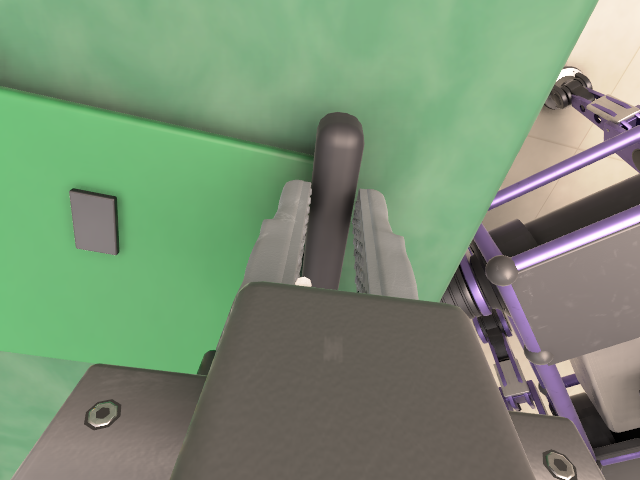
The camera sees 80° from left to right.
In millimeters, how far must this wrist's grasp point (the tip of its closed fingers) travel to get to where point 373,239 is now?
45

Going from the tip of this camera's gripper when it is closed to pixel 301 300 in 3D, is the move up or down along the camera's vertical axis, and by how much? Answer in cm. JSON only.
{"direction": "down", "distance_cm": 2.4}

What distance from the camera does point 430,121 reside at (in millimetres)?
185

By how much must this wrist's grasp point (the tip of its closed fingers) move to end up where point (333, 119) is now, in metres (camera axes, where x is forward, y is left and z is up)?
(-0.013, 0.000, 0.032)

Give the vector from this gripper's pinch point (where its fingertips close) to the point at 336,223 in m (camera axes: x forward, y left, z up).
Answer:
(0.003, -0.002, -0.009)

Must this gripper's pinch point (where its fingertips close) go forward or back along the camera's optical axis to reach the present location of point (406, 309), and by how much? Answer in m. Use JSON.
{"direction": "back", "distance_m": 0.119}

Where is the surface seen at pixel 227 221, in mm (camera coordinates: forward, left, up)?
(207, 50, 10)

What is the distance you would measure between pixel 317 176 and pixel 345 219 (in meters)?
0.024

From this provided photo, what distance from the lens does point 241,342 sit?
0.041m

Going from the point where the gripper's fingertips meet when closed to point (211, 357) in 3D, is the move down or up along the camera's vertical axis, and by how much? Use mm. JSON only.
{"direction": "down", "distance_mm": 40}

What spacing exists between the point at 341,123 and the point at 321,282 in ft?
0.258

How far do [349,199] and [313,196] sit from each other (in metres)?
0.016

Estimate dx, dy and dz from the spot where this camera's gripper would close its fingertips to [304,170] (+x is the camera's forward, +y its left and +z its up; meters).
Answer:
(0.024, 0.013, 0.018)

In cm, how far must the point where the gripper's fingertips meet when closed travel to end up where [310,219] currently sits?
1.4

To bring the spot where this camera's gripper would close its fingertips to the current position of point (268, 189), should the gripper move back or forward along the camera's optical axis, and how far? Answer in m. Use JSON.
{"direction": "forward", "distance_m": 0.029}

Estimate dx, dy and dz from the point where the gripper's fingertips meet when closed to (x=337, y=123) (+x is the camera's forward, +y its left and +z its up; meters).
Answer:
(-0.017, -0.001, 0.029)

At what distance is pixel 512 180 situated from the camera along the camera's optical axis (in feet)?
3.323

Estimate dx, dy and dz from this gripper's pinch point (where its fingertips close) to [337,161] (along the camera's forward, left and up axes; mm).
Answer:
(-15, -1, 15)

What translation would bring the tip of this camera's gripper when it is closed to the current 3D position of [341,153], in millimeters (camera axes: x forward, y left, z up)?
(-17, -3, 18)

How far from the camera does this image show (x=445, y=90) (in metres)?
0.177
